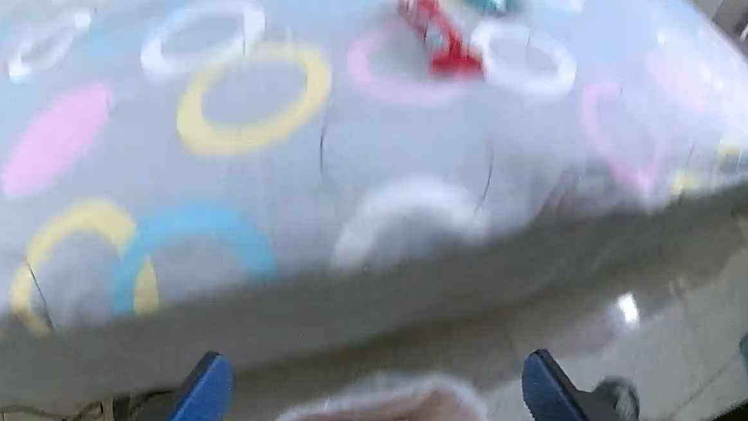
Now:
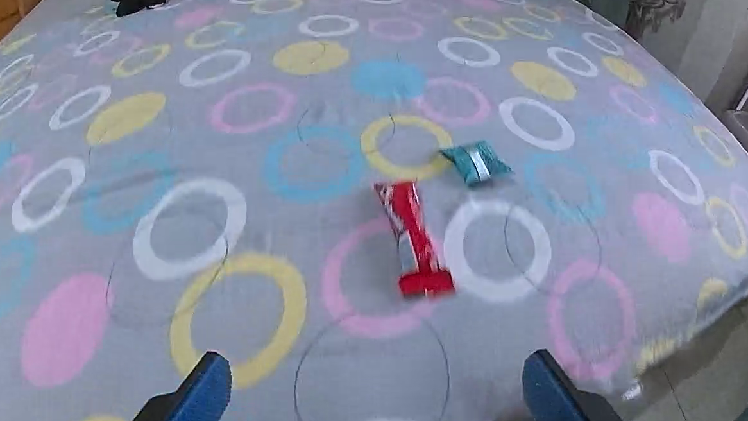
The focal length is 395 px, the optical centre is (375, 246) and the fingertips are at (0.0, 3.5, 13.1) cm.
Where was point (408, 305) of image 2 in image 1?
[440, 84]
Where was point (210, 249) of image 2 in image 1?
[226, 44]
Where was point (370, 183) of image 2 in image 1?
[392, 0]
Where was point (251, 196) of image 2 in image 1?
[270, 7]
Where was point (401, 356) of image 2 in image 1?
[438, 123]
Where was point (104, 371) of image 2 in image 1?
[99, 160]
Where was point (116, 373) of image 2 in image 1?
[113, 158]
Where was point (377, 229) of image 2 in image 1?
[399, 36]
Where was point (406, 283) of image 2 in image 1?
[437, 66]
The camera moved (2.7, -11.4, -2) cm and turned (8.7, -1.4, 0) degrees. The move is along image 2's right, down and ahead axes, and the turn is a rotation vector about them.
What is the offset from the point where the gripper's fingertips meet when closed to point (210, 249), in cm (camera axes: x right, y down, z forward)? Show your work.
Match in image 1: (226, 44)
Lens distortion: too large to triangulate
Depth ≈ 30.1 cm
Right of the camera ≈ -13.4 cm
Down from the camera ≈ 0.2 cm
Offset = (right, down, depth) − fingertips = (-13.4, 0.2, 30.1) − (0.0, 3.5, 13.1) = (-13.4, -3.3, 17.0) cm
If I closed now, would that point be between the fingertips? no
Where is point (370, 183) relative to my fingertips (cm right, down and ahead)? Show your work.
Match in image 1: (392, 0)
Lens distortion: too large to triangulate
Depth ≈ 36.0 cm
Right of the camera = (x − centre x) × depth / focal length = (370 − 375) × 36.0 / 395 = -0.5 cm
Down from the camera = (y − centre y) × depth / focal length = (183 − 246) × 36.0 / 395 = -5.7 cm
Offset = (right, down, depth) − fingertips = (-0.5, -5.7, 36.0) − (0.0, 3.5, 13.1) = (-0.5, -9.2, 22.9) cm
If I closed now, would that point be between the fingertips? no
